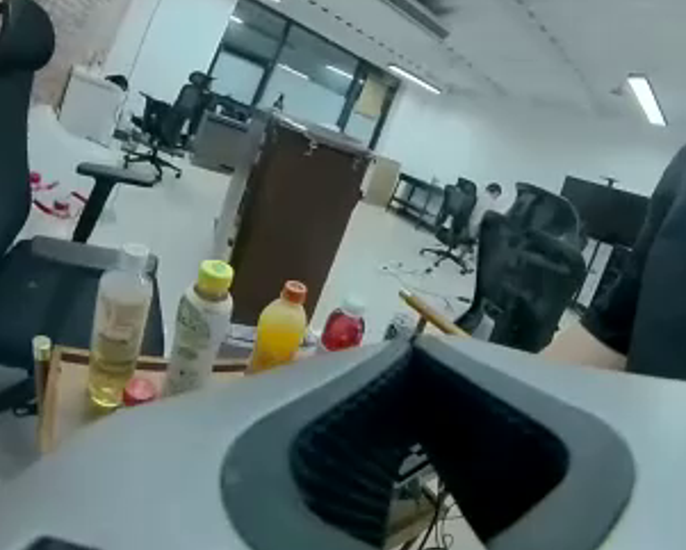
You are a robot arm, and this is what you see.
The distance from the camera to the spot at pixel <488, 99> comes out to 4.41 meters.
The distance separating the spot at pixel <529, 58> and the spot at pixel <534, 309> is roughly 3.69 meters.
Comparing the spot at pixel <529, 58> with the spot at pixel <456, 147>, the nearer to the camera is the spot at pixel <529, 58>.
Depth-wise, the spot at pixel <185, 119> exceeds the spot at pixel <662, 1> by 1.64 meters.
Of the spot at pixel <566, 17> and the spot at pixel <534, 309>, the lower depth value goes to the spot at pixel <534, 309>.
